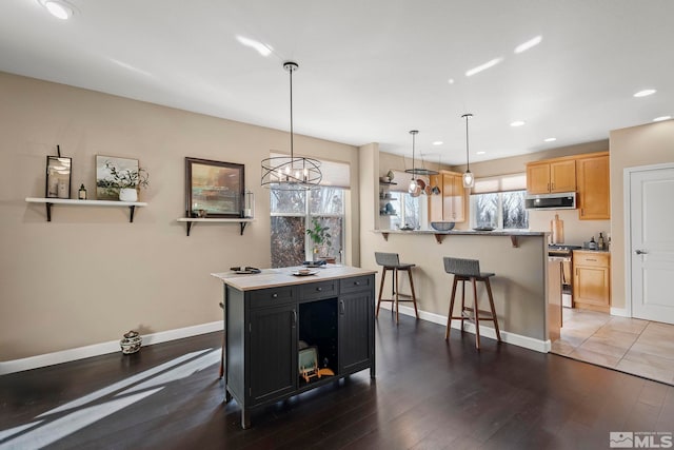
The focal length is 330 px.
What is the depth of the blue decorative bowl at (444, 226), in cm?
437.9
